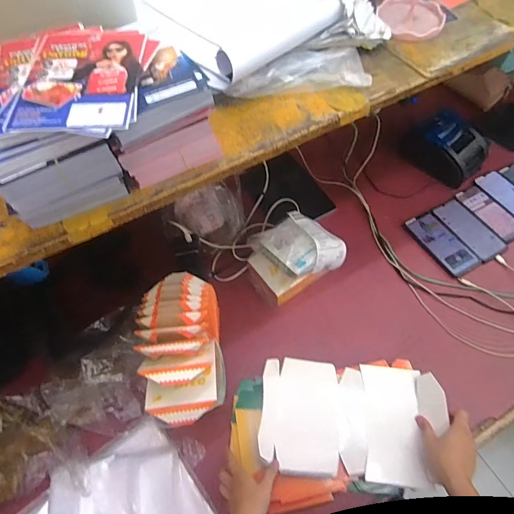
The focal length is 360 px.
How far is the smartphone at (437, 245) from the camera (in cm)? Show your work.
Edge pixels: (413, 217), (470, 271)
True size across the line of sight ≈ 17.7 cm
Size in the image = √((470 - 413)² + (271 - 217)²) = 79 px
Depth = focal length · true size / size in the image = 360 · 17.7 / 79 = 80.7 cm
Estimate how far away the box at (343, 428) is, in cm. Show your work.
Edge pixels: (262, 404), (449, 426)
True size across the line of sight ≈ 32.4 cm
Size in the image = √((449 - 262)² + (426 - 404)²) = 188 px
Depth = focal length · true size / size in the image = 360 · 32.4 / 188 = 62.0 cm
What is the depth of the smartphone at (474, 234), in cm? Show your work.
Edge pixels: (443, 204), (497, 255)
True size across the line of sight ≈ 17.2 cm
Size in the image = √((497 - 443)² + (255 - 204)²) = 74 px
Depth = focal length · true size / size in the image = 360 · 17.2 / 74 = 83.7 cm
